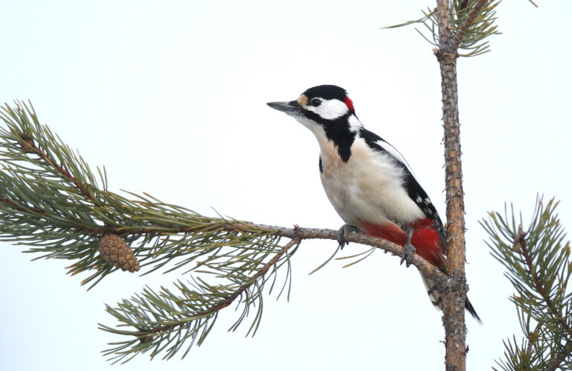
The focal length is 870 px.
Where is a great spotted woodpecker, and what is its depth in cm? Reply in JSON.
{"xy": [370, 181], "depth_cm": 73.9}
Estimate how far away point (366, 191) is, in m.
0.736
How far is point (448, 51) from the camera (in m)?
0.608
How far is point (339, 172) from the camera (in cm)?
74.8
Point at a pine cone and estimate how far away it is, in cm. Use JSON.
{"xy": [118, 252], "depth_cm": 55.7}
